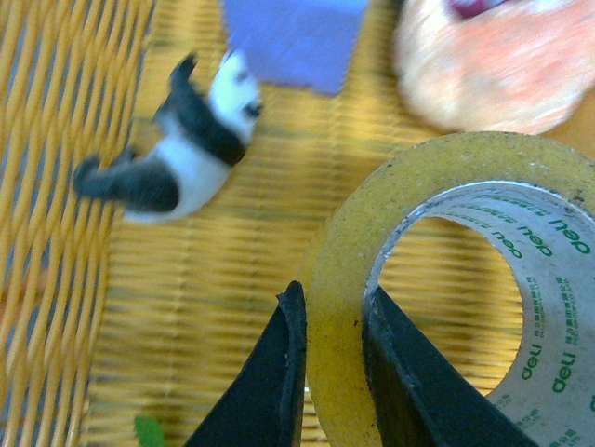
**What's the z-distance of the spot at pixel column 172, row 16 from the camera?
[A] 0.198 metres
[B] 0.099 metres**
A

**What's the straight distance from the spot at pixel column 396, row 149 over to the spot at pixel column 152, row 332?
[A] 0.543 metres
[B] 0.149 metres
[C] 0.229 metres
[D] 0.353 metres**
B

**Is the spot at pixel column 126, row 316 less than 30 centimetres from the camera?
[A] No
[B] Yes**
B

